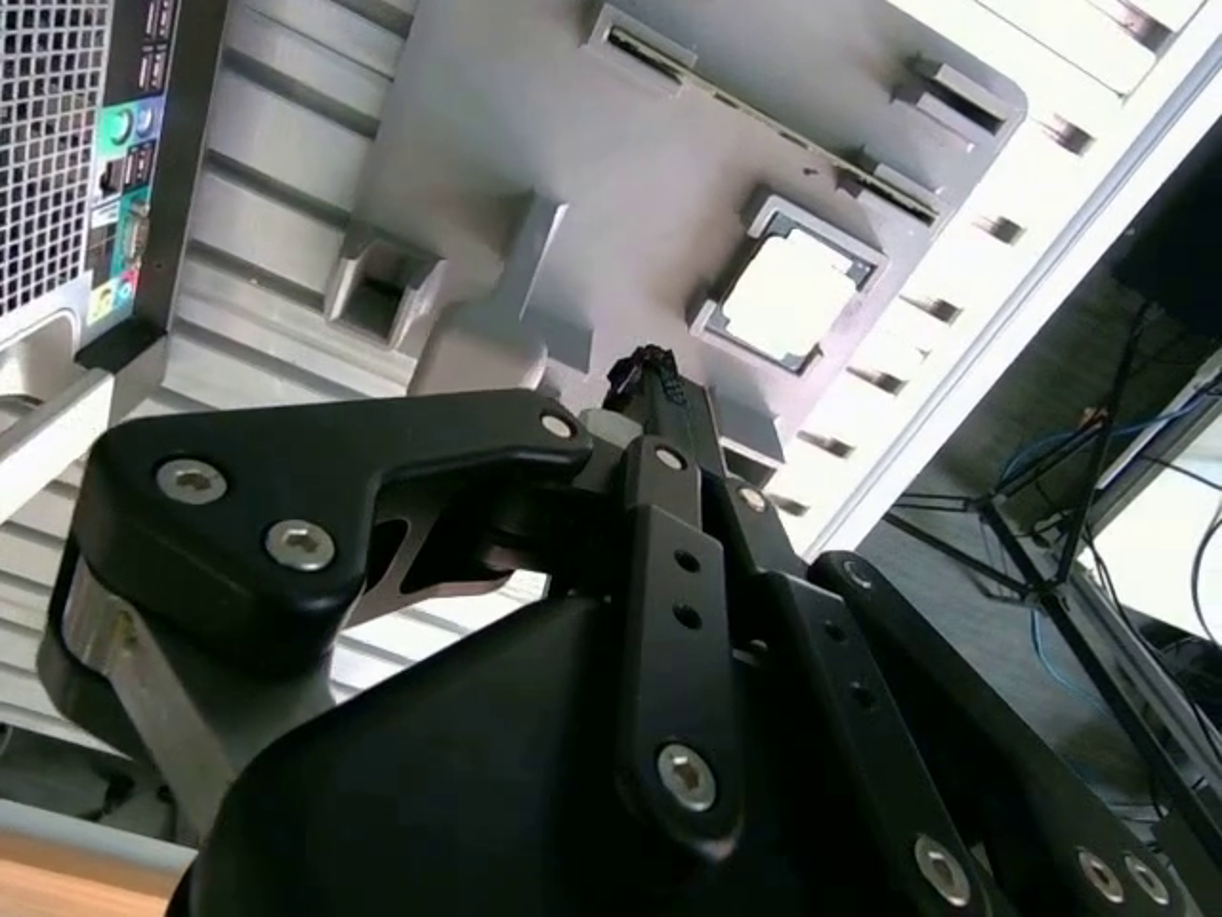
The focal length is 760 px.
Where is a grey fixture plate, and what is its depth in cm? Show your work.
Position in the image: (503, 109)
Opposite edges: (370, 154), (936, 231)
Span in pixels = sqrt((936 - 370)**2 + (231 - 154)**2) = 571 px
Physical span ~ 21.9 cm
Depth = focal length * physical span / span in pixels = 760 * 21.9 / 571 = 29.1 cm
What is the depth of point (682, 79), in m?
0.26
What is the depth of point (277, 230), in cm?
31.7
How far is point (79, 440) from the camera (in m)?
0.28
